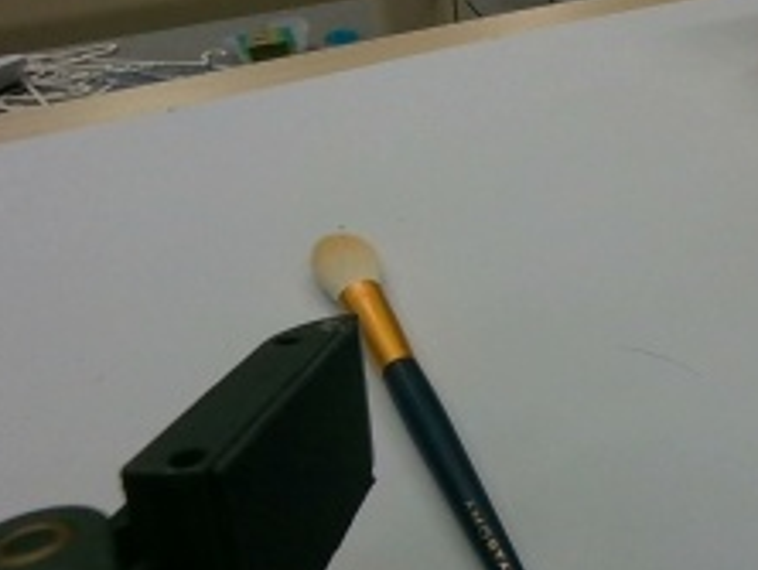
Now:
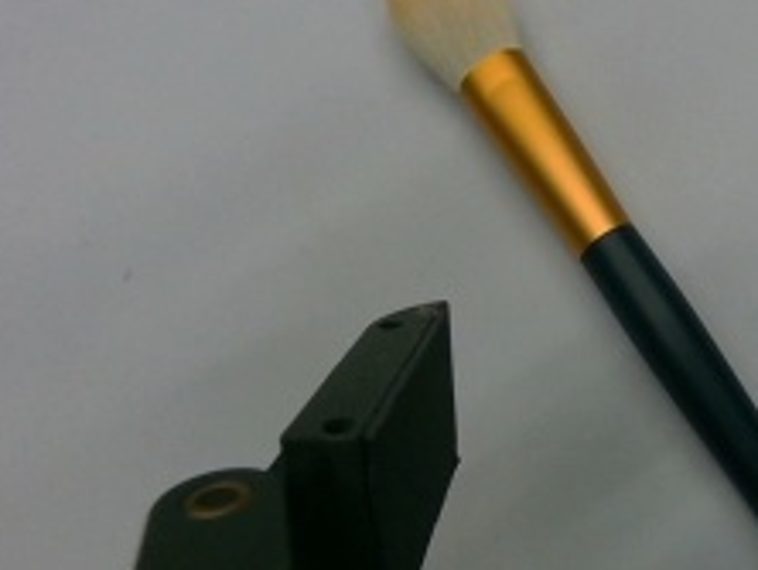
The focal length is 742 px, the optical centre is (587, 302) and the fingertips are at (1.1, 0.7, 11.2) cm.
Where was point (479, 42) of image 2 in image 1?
[355, 275]
